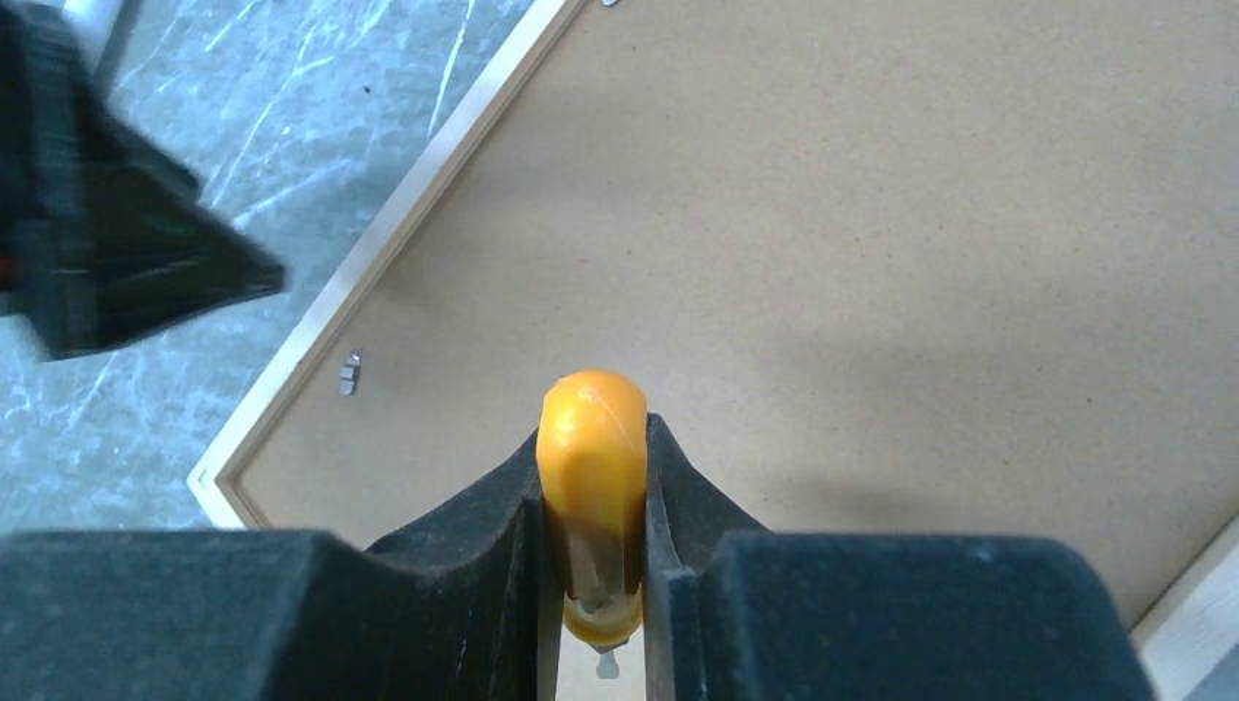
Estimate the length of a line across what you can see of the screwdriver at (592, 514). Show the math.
Real size ~ 1.3 cm
Edge pixels: (547, 514), (643, 514)
Apparent size = 643 - 547 = 96 px
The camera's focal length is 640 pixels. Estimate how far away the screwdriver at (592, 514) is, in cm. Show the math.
Depth = focal length * real size / apparent size = 640 * 1.3 / 96 = 8.7 cm
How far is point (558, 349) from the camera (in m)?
0.266
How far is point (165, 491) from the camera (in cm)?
34.4
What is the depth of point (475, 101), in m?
0.296
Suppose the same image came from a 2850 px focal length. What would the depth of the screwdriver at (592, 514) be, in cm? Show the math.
Depth = focal length * real size / apparent size = 2850 * 1.3 / 96 = 38.6 cm
